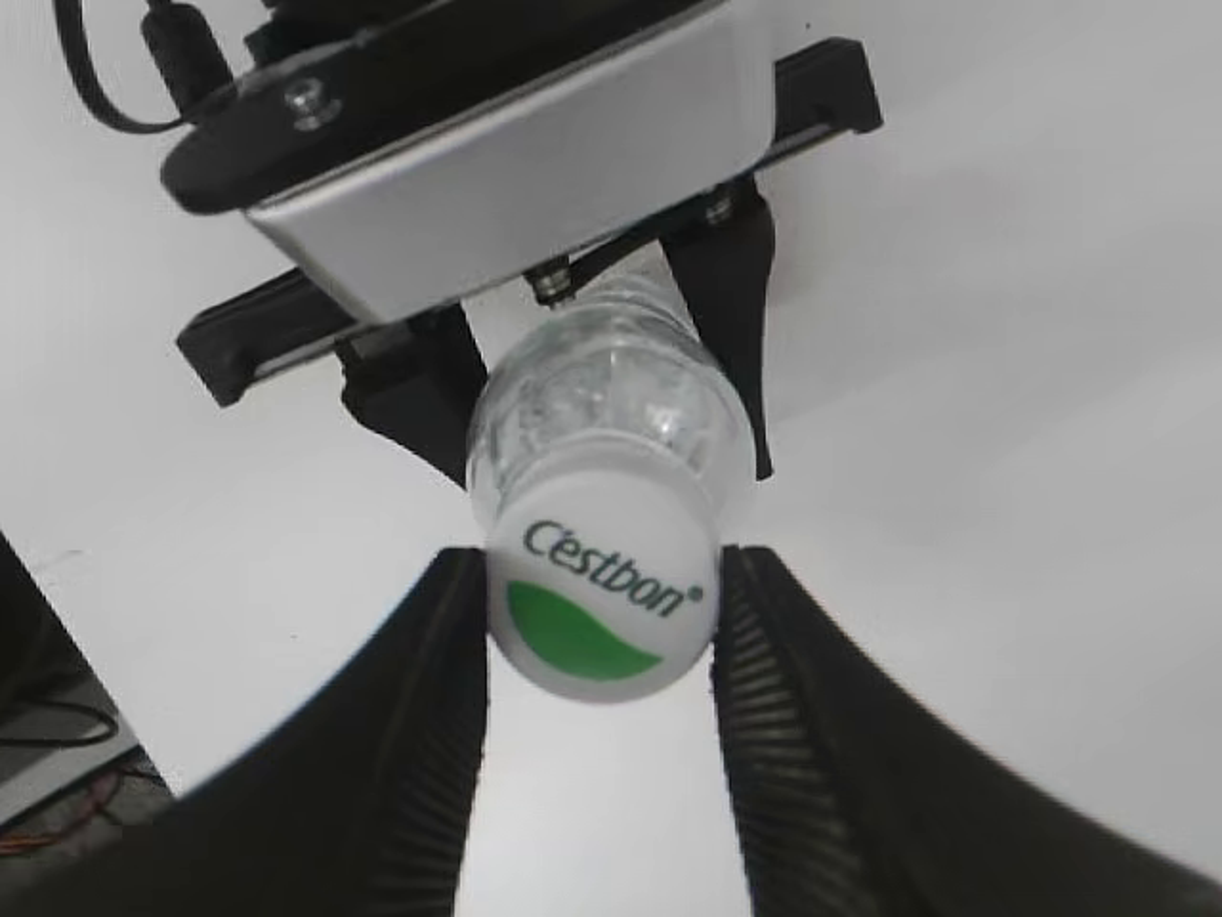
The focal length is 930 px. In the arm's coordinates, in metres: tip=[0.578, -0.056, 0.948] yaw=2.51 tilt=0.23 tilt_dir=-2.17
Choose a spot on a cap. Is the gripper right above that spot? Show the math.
Cap: at (596, 612)
Where the gripper would land: (606, 620)
Offset right in the picture ≈ 0.000 m
Offset up in the picture ≈ 0.002 m
Picture right, in the arm's axes = (cos(yaw), sin(yaw)) = (cos(2.51), sin(2.51)) = (-0.807, 0.590)
Picture up, in the arm's axes = (-sin(yaw), cos(yaw)) = (-0.590, -0.807)
Move = offset right × picture right + offset up × picture up = 0.000 × (-0.807, 0.590) + 0.002 × (-0.590, -0.807) = (-0.001, -0.002) m
New position = tip + move = (0.578, -0.056) + (-0.001, -0.002) = (0.577, -0.058) m
Length of the move = √((-0.001)² + (-0.002)²) = 0.002 m
Lined up (within 0.02 m)? 0.002 < 0.02, so yes
